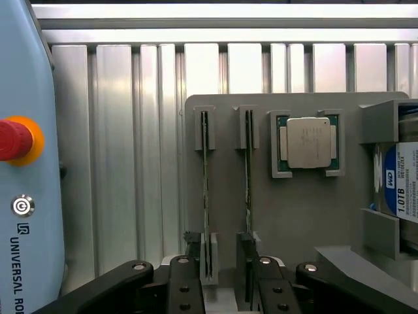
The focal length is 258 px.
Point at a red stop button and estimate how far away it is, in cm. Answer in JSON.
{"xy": [13, 139], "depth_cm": 17.5}
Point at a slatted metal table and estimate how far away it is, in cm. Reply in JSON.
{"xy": [118, 131], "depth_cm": 23.3}
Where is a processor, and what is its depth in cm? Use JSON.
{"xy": [308, 143], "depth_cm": 21.8}
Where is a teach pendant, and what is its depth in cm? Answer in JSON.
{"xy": [26, 197], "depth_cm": 19.4}
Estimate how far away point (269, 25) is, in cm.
23.9
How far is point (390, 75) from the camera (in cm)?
24.5
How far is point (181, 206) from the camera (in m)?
0.238
